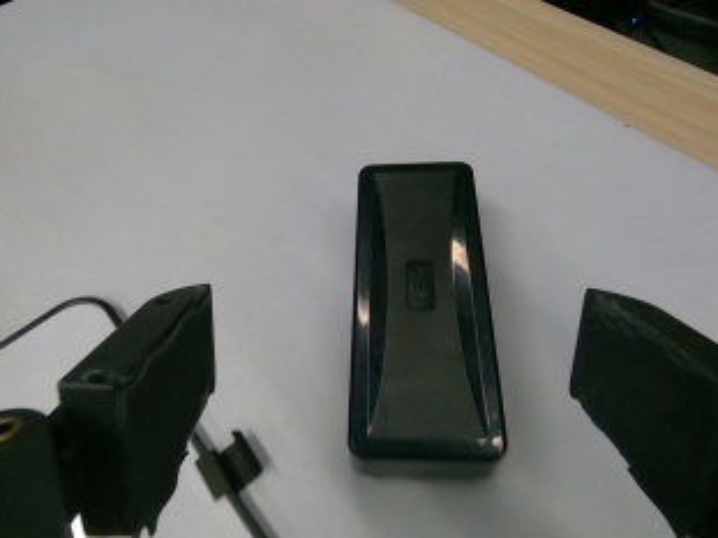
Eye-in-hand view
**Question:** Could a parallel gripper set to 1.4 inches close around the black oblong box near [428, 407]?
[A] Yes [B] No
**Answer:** B

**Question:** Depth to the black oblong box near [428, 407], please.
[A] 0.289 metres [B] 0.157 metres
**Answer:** B

